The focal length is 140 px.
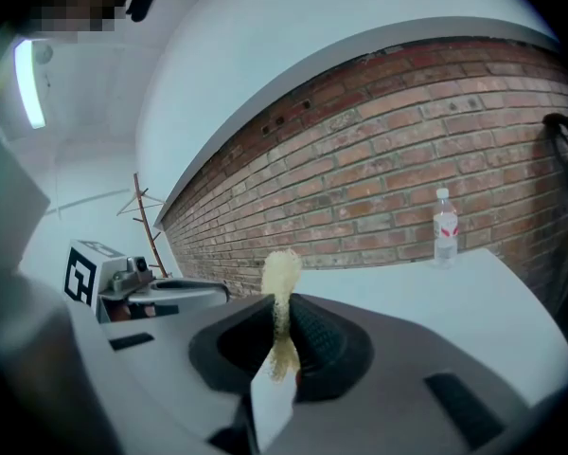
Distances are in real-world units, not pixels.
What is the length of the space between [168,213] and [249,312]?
205.4 centimetres

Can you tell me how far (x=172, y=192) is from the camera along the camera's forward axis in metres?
0.934

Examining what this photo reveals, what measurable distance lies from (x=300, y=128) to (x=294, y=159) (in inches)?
4.59

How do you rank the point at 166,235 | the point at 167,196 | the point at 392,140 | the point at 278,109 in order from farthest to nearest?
the point at 166,235, the point at 167,196, the point at 278,109, the point at 392,140

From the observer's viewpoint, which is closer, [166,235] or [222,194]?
[222,194]

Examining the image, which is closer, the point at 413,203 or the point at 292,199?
the point at 413,203

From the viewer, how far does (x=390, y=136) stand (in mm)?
319

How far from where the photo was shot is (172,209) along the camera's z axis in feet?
4.488

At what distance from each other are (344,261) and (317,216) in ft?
0.652

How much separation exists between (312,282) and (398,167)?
1.772ft

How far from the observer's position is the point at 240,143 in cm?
60.6

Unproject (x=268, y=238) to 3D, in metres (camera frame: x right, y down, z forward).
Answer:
(-0.076, 0.053, 0.688)

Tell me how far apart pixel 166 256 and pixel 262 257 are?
6.734ft

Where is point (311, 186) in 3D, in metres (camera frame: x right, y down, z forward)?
(0.101, -0.148, 0.498)

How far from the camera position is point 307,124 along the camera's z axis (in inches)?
17.04

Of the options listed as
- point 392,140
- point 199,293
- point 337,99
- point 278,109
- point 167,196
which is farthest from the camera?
point 167,196

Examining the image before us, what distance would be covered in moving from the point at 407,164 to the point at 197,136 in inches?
33.39

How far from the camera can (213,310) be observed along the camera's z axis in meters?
0.069

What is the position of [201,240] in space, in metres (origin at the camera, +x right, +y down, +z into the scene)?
(-0.709, 0.112, 1.122)

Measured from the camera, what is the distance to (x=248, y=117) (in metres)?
0.463

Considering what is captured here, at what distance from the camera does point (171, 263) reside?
1.875 metres

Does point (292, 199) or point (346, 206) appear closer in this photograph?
point (346, 206)

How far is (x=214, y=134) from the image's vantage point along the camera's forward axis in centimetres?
49.2
